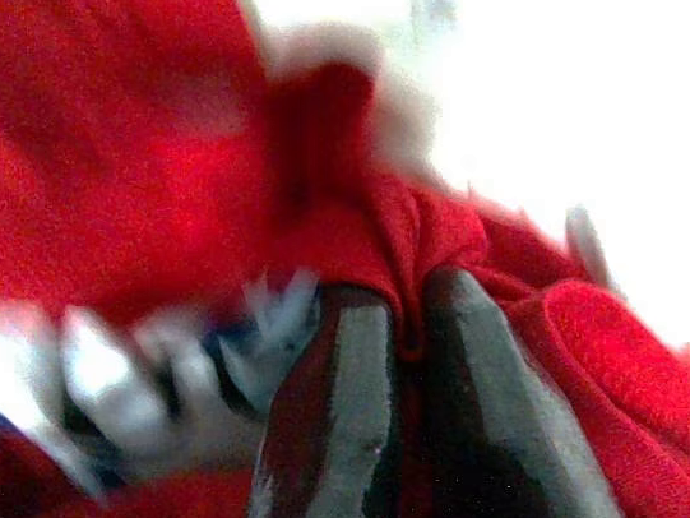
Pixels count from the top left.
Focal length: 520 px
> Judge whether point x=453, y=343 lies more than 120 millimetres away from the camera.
no
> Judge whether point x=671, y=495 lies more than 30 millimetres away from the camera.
yes
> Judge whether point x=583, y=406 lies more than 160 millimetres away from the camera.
no
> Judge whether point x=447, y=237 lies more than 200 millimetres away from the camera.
no
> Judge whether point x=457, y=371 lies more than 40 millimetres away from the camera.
yes
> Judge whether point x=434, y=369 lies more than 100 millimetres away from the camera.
no
